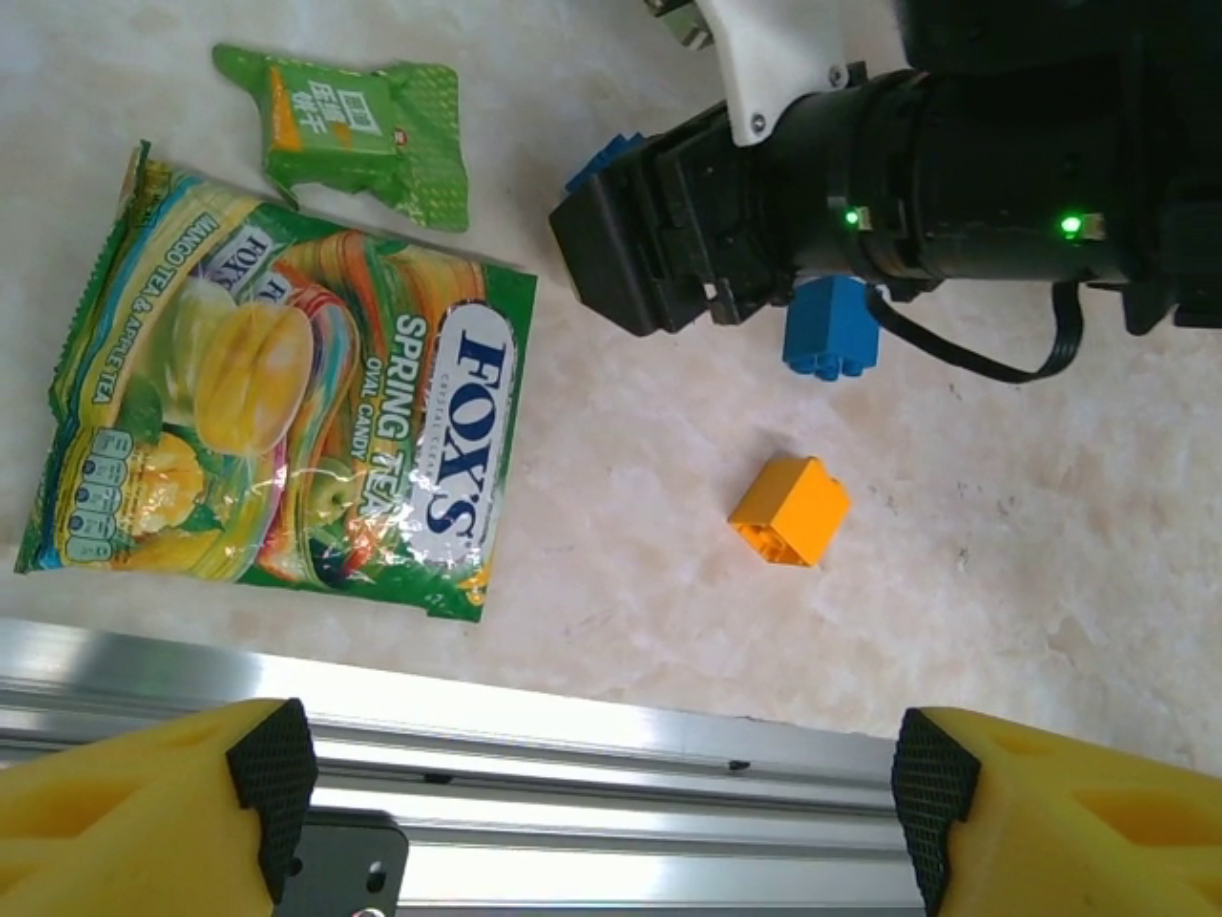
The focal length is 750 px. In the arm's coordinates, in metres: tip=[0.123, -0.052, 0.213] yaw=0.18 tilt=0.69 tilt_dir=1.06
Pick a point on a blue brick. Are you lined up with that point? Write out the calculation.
Blue brick: pixel (829, 325)
Spot straight below the gripper: (353, 590)
Error right in the picture ≈ 0.207 m
Error up in the picture ≈ 0.114 m
Picture right, in the arm's axes = (cos(yaw), sin(yaw)) = (cos(0.18), sin(0.18)) = (0.984, 0.179)
Picture up, in the arm's axes = (-sin(yaw), cos(yaw)) = (-0.179, 0.984)
Move = error right · picture right + error up · picture up = 0.207 · (0.984, 0.179) + 0.114 · (-0.179, 0.984) = (0.183, 0.149) m
Goal = tip + move = (0.123, -0.052) + (0.183, 0.149) = (0.306, 0.097) m
Distance to move = √(0.183² + 0.149²) = 0.236 m
Lined up (within 0.02 m)? 0.236 ≥ 0.02, so no
